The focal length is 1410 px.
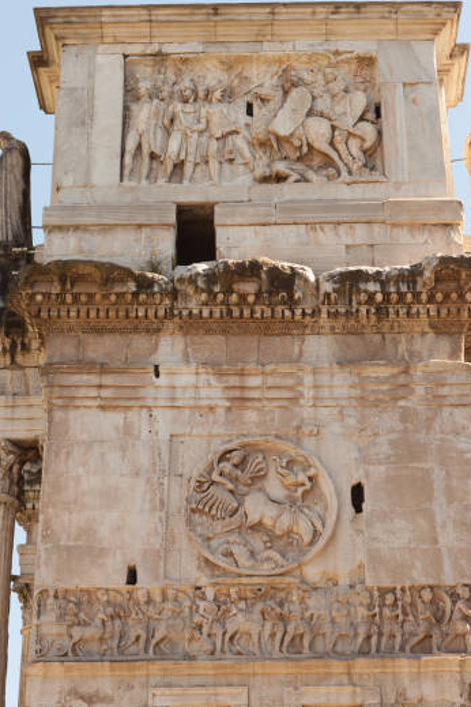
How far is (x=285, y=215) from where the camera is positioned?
19.6m

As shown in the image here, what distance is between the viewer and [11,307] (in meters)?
19.7

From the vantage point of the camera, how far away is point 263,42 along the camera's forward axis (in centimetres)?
2107

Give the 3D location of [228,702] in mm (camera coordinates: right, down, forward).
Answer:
(-88, 4074, 16422)

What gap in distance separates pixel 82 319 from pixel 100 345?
1.36 ft

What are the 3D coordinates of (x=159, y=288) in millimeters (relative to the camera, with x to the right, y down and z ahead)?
(-984, -851, 18361)

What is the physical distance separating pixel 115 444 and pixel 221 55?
652 centimetres

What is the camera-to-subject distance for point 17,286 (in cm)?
1862

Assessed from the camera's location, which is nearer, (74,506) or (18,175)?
(74,506)

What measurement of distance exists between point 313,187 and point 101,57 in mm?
3858

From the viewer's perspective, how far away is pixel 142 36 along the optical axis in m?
21.1

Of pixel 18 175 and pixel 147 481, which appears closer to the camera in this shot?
pixel 147 481

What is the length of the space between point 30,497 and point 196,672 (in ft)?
29.9

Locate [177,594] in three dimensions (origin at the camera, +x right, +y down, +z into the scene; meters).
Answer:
(-0.70, 2.92, 17.06)

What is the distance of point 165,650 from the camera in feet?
55.1

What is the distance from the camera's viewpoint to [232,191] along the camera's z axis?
1989cm

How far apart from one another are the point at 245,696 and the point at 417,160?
8.12 metres

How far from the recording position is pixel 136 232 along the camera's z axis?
64.0 ft

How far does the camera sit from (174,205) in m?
19.7

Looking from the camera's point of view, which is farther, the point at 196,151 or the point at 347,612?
the point at 196,151

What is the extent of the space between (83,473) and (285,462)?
255 centimetres
